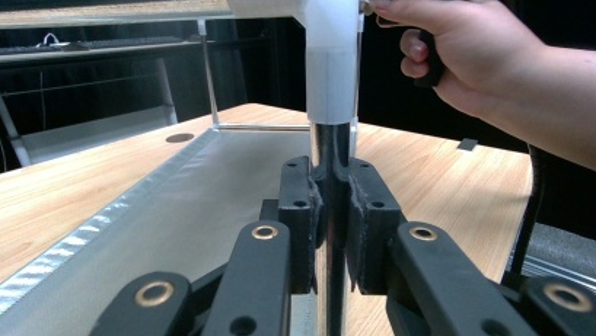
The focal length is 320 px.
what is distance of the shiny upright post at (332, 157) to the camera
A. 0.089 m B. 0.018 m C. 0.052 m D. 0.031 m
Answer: A
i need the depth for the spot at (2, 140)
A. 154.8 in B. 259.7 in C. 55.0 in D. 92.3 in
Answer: C
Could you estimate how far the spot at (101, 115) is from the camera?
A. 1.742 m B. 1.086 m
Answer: A
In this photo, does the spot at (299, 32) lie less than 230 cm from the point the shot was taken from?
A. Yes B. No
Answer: A
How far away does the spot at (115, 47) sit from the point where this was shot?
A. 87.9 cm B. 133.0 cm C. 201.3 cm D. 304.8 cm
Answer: B
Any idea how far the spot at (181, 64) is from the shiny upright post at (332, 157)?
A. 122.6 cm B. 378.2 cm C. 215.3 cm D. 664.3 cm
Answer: C
